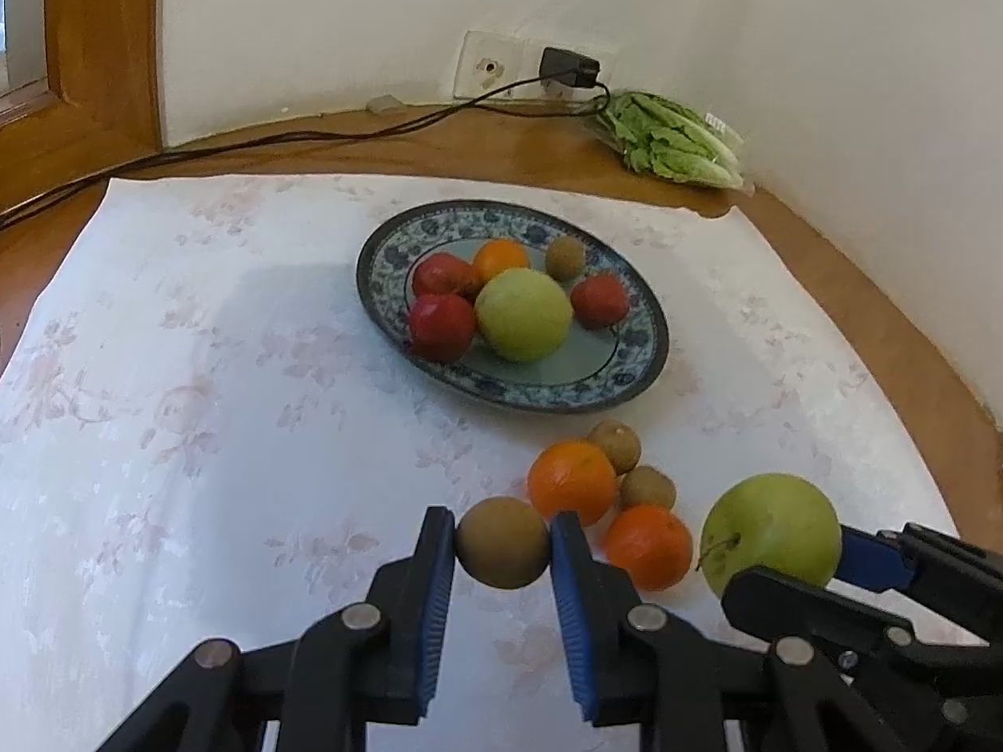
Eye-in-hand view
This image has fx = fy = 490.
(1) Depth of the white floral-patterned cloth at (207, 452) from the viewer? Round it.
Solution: 7 in
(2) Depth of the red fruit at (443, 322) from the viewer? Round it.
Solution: 8 in
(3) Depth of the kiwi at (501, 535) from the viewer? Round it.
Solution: 4 in
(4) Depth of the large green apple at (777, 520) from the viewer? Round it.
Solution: 4 in
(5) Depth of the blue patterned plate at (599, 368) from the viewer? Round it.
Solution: 10 in
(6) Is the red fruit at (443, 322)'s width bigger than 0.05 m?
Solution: no
